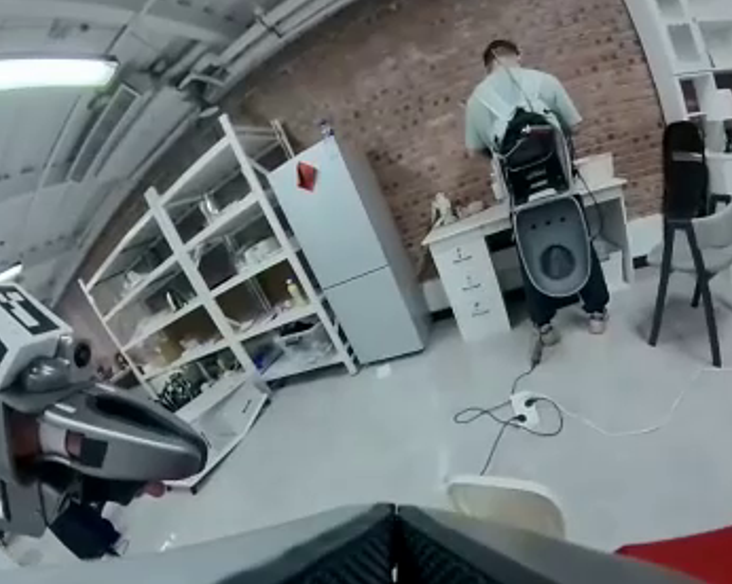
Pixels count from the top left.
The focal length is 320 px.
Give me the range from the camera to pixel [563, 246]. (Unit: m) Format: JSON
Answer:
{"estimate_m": 1.34}
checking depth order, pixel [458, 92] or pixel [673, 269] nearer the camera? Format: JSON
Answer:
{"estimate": "pixel [673, 269]"}
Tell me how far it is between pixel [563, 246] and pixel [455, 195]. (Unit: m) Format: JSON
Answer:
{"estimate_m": 1.10}
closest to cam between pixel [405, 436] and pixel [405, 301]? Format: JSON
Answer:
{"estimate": "pixel [405, 436]"}
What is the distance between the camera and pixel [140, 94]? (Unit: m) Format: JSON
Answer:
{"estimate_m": 2.03}
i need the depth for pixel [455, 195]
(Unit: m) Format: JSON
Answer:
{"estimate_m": 2.30}
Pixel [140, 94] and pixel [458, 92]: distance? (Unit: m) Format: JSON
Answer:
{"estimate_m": 2.27}
